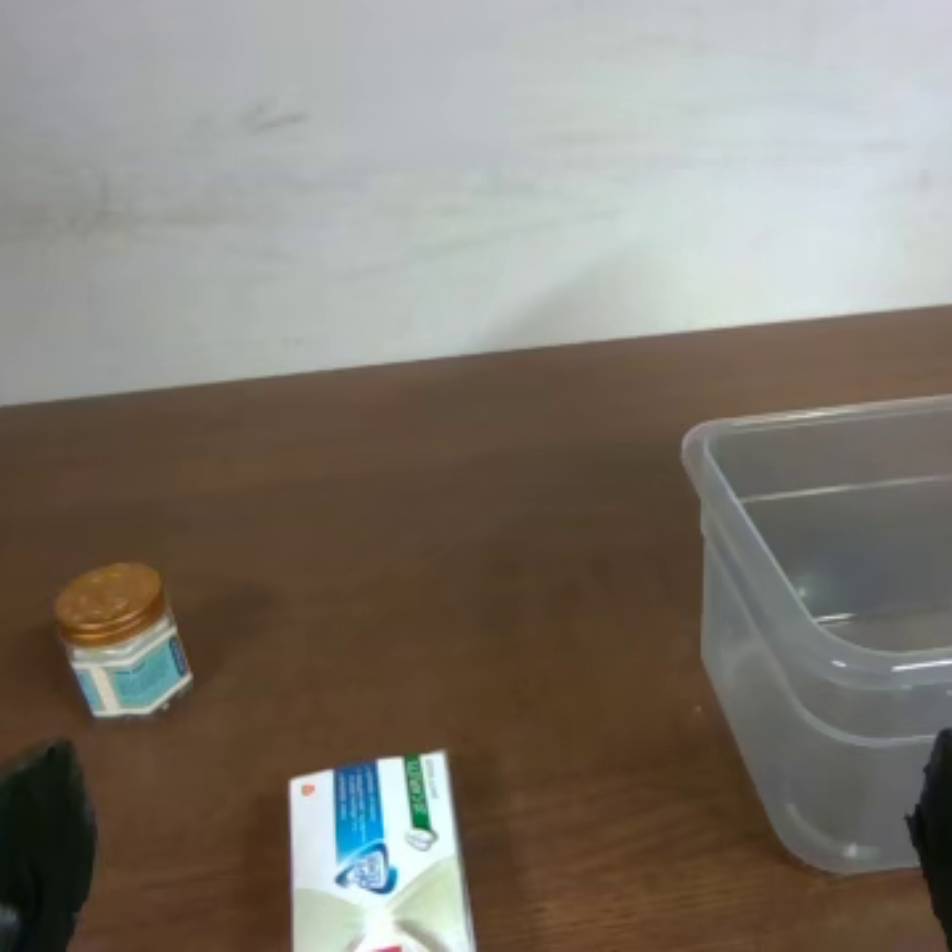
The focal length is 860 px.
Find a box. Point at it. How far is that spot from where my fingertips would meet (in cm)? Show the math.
Where the fingertips would meet: at (506, 782), depth: about 9.5 cm
Box: at (379, 858), depth: about 24.9 cm
Forward = object depth - fingertip depth = 24.9 - 9.5 = 15.4 cm
Right of the fingertips: about -3.9 cm
Down from the fingertips: about 7.7 cm
Distance = sqrt(forward^2 + right^2 + down^2) = sqrt(15.4^2 + (-3.9)^2 + 7.7^2) = 17.7 cm
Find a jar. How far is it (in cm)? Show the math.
Position in the image: (120, 633)
Edge pixels: (98, 571), (144, 714)
Span in pixels = sqrt((144 - 98)^2 + (714 - 571)^2) = 150 px
True span: about 5.9 cm
Distance = focal length * true span / span in pixels = 860 * 5.9 / 150 = 33.8 cm
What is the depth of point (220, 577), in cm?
41.4
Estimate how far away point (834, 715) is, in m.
0.220
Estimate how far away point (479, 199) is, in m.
0.588
